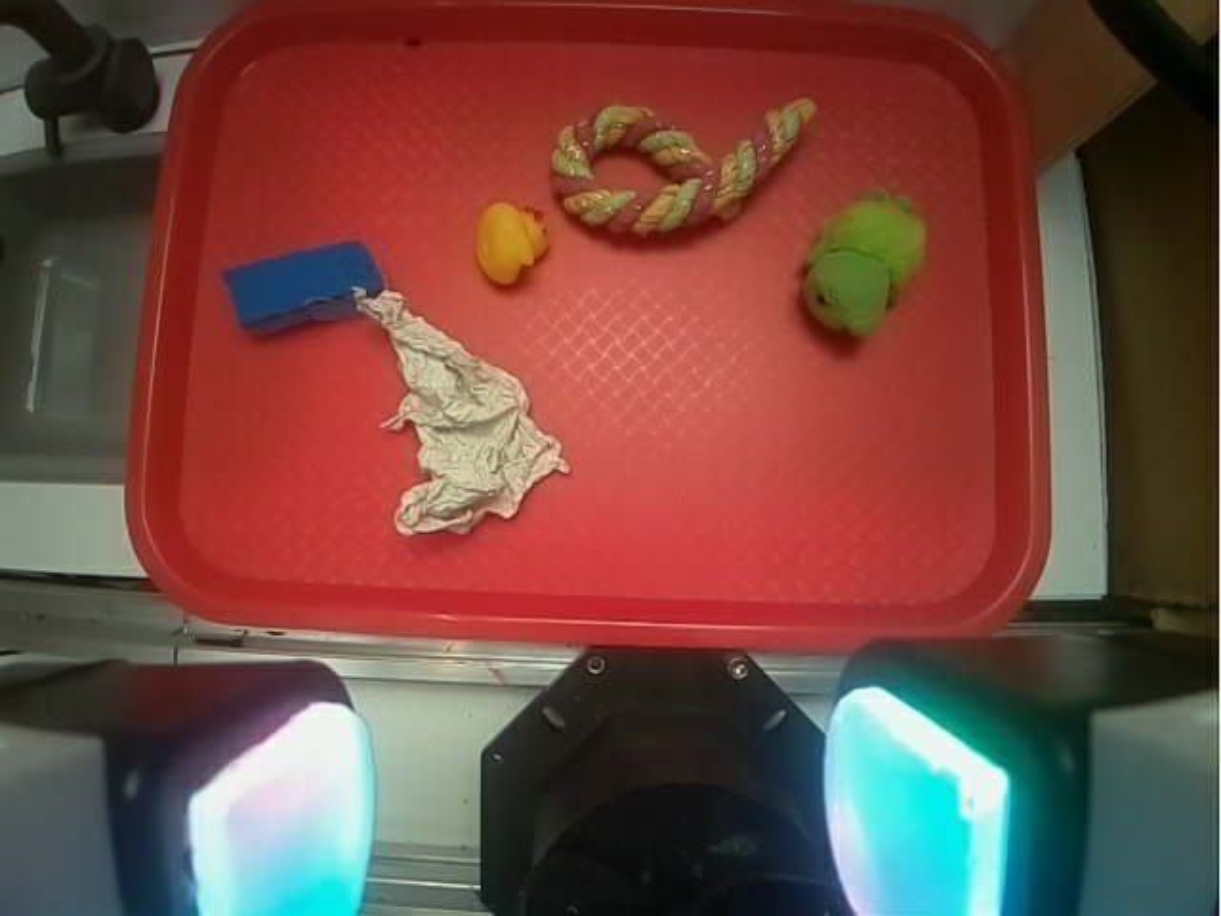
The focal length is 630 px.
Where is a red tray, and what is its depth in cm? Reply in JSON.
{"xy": [613, 573], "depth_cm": 28.1}
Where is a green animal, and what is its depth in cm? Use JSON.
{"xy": [861, 266], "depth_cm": 26.0}
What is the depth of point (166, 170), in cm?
29.1
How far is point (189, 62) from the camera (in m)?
0.30
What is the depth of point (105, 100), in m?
0.29
